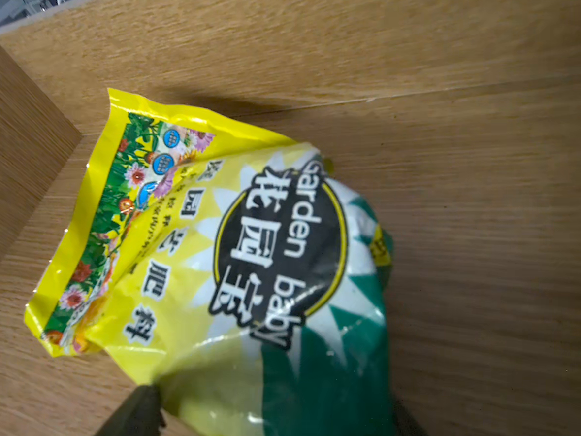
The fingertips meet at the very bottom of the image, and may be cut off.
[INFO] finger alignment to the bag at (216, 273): 0.011 metres left, 0.038 metres up
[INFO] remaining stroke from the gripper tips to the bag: 0.008 metres
